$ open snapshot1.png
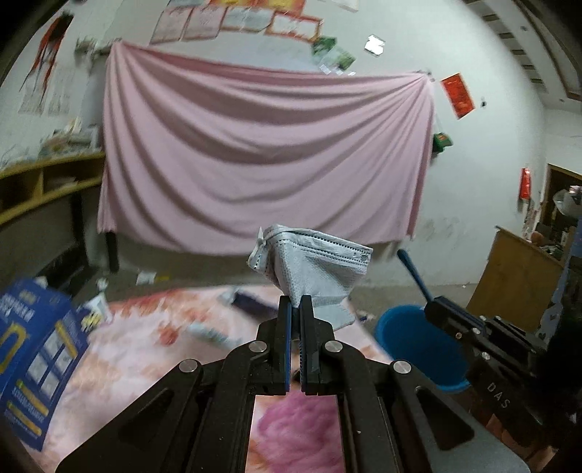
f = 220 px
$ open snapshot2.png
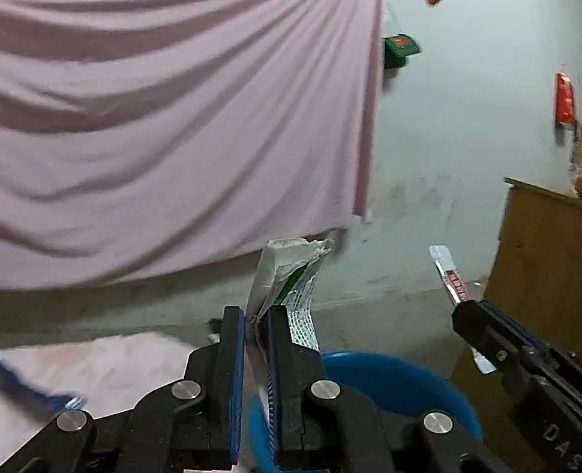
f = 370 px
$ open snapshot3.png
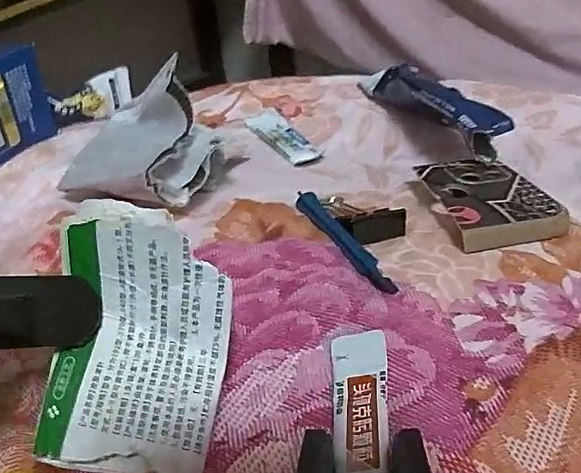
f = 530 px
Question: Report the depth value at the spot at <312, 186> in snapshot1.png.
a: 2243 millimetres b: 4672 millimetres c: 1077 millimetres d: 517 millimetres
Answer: c

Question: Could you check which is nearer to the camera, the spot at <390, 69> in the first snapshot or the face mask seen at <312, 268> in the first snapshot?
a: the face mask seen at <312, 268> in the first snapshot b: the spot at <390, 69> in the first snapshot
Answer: a

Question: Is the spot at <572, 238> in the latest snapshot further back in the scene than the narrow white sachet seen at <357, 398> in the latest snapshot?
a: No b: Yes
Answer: b

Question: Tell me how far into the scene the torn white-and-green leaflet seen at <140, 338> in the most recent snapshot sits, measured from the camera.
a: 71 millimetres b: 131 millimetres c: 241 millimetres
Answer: b

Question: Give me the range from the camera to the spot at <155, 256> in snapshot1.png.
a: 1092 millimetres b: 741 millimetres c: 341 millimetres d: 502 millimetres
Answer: a

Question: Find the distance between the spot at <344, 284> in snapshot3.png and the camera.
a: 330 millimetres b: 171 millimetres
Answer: b

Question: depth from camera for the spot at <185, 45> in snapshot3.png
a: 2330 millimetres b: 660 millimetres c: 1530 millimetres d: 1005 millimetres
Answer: c

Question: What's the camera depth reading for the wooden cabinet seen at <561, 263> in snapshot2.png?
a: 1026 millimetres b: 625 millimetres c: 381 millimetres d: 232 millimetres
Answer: b

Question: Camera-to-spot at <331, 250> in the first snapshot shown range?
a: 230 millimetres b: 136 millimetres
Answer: b

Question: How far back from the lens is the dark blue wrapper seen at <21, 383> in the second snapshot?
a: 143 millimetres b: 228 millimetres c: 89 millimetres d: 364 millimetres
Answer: b

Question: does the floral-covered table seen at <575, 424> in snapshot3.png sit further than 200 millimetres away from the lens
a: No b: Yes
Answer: a

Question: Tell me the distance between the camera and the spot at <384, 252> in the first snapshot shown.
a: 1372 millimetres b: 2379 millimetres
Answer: a

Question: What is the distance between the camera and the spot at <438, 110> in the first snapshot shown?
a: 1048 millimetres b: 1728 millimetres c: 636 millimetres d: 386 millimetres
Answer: a

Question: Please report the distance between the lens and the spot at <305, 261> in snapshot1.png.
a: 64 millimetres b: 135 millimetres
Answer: b

